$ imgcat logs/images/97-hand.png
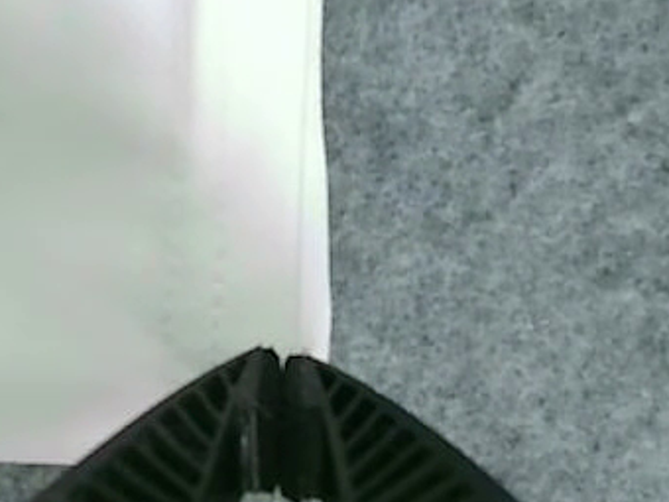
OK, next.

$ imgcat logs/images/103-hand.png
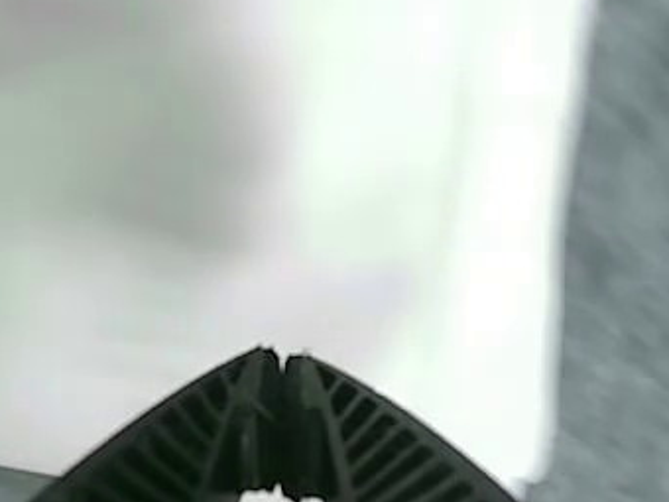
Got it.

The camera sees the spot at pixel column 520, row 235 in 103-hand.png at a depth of 15.2 cm.
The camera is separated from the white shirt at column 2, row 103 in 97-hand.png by 13.5 cm.
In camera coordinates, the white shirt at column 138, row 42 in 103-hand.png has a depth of 15.2 cm.
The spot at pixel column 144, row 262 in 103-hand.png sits 15.8 cm from the camera.
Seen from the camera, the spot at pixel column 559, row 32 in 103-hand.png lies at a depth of 14.6 cm.
